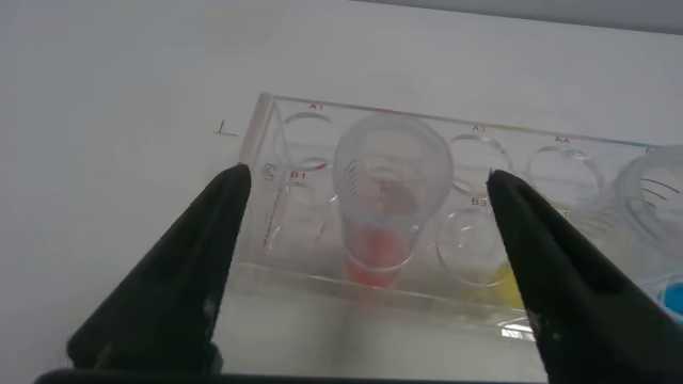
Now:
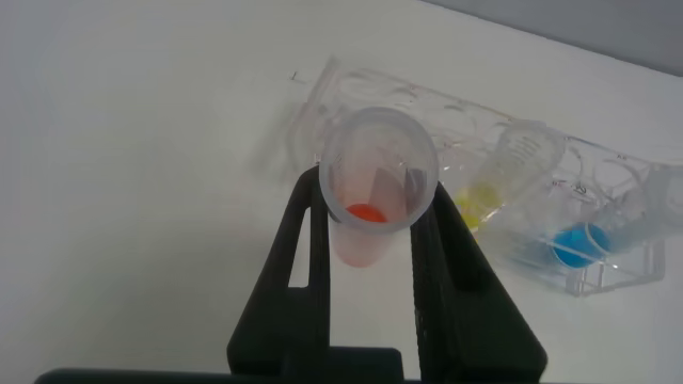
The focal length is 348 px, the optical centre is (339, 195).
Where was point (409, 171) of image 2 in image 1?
moved
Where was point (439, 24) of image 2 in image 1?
[395, 28]
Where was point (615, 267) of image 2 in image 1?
out of view
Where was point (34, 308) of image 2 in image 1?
out of view
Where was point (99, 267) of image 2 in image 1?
out of view
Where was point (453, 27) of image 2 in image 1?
[413, 29]
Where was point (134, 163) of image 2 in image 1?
out of view
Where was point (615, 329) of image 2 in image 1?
out of view
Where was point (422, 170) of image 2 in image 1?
moved
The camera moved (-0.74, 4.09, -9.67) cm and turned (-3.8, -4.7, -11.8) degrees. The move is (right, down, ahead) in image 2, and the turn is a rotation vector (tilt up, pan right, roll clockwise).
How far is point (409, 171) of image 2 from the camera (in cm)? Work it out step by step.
Match in image 1: it moved, so can't triangulate
Depth by eye ~ 11.2 cm
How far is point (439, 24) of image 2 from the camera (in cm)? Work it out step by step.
Match in image 1: (395, 28)
Lens distortion: small
With the camera's turn undone = (395, 28) rotated by (3.8, 4.7, 11.8) degrees = (465, 14)
Disparity in x = 465 - 439 = 26 px
Pixels from centre = 465 - 339 = 126 px
Depth = (focal length * move right - pixels from centre * move ahead) / disparity = (348 * (-0.74) - 126 * (-9.67)) / 26 = (-257.52 - (-1218.42)) / 26 = 960.9 / 26 = 37.0 cm
